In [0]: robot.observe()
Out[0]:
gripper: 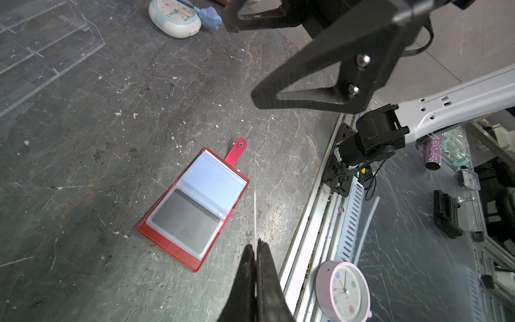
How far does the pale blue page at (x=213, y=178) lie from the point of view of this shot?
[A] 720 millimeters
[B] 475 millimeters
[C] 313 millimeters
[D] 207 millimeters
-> [C]
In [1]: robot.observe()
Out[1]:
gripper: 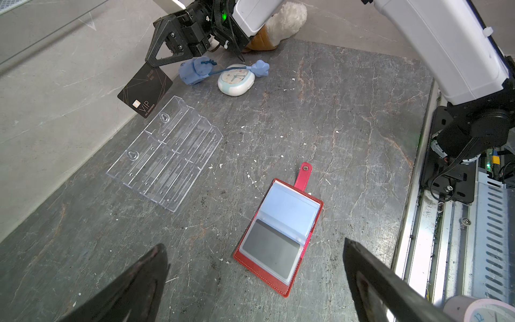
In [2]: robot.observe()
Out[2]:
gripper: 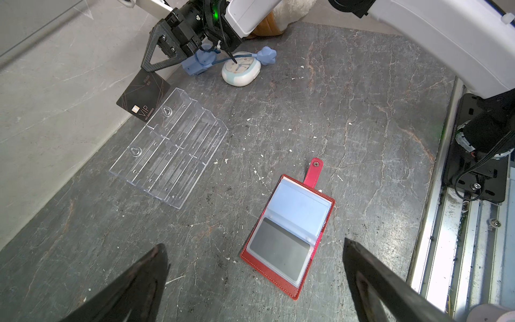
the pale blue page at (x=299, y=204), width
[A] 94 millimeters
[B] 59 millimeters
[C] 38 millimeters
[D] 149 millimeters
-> [B]
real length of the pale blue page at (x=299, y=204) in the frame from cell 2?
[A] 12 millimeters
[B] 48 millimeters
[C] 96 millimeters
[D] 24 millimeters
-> [C]
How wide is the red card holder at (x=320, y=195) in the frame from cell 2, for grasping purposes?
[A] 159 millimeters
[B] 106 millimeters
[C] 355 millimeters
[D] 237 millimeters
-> [B]
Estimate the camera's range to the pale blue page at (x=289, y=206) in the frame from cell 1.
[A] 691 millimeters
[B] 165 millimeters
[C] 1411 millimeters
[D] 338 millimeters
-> [D]
